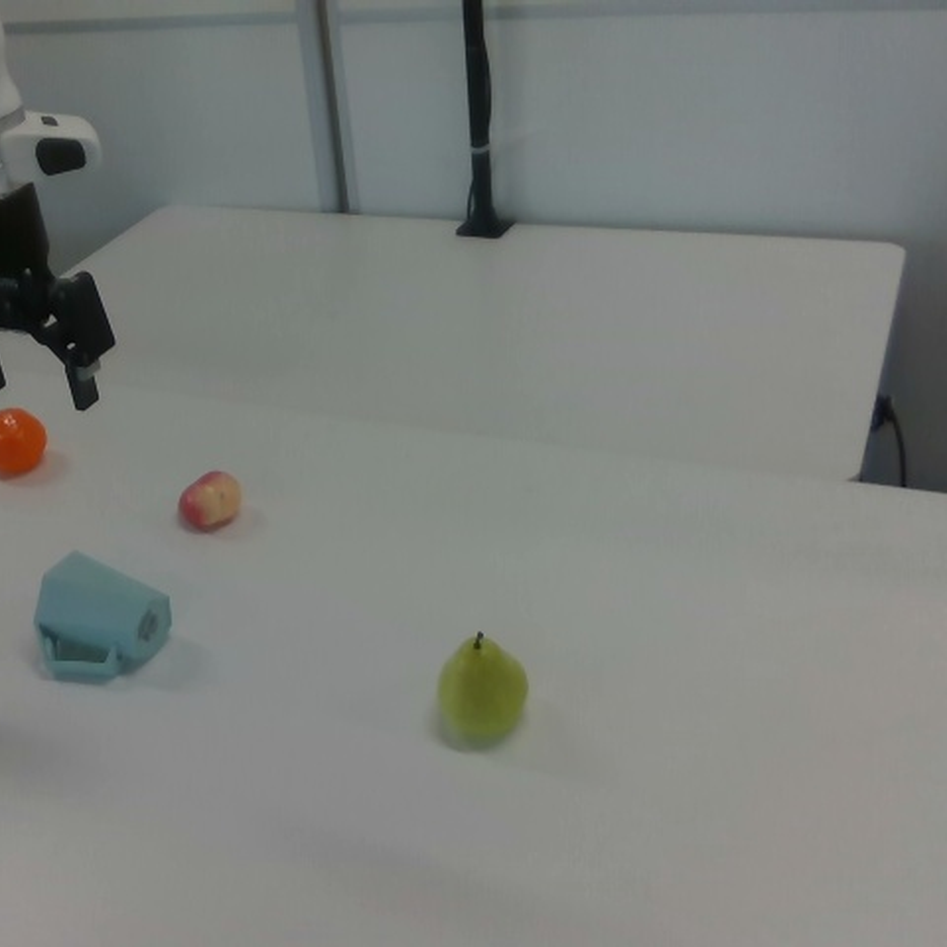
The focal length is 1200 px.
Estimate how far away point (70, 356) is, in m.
0.861
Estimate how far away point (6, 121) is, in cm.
78.7
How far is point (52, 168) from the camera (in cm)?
80.8
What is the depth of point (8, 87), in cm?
79.2
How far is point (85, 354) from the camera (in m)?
0.851
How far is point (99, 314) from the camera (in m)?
0.856
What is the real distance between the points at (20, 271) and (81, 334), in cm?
6.1
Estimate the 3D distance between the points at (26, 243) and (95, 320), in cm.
7.0
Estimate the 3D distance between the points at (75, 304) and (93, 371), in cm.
6.4
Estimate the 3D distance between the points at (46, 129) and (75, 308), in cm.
12.1
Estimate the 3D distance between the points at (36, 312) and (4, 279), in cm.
3.2
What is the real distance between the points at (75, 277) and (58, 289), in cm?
1.7
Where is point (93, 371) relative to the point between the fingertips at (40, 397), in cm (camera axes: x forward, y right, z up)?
-3.7, 4.8, 1.7
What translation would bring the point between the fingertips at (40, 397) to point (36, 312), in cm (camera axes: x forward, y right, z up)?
-6.3, 1.2, 5.7
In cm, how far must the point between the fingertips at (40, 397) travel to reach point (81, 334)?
9.7
